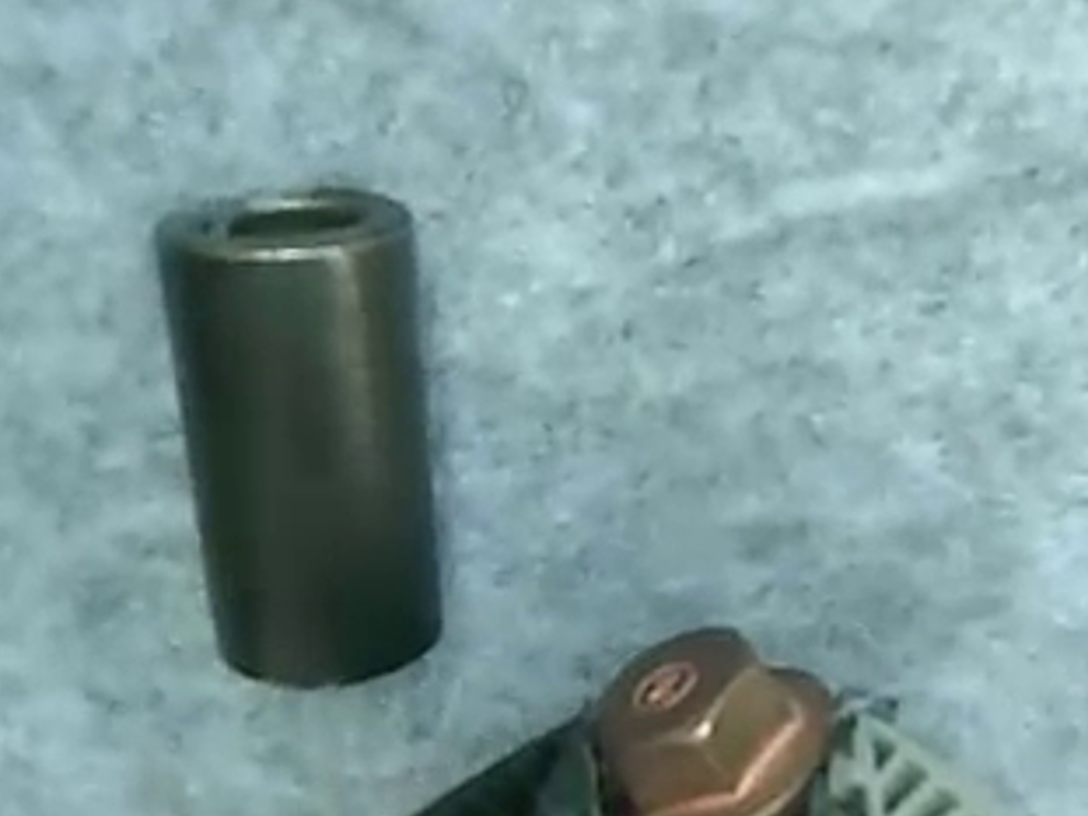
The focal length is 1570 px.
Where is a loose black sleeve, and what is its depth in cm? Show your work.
Pixel: (299, 432)
Edge pixels: (280, 194), (334, 685)
Size in the image = √((334 - 280)² + (685 - 194)²) = 494 px
Real size ≈ 3.6 cm
Distance from the camera = focal length · real size / size in the image = 1570 · 3.6 / 494 = 11.4 cm
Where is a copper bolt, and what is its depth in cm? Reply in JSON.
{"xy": [704, 740], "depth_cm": 11.5}
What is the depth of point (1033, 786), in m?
0.135
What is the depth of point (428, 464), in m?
0.118
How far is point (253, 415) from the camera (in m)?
0.109
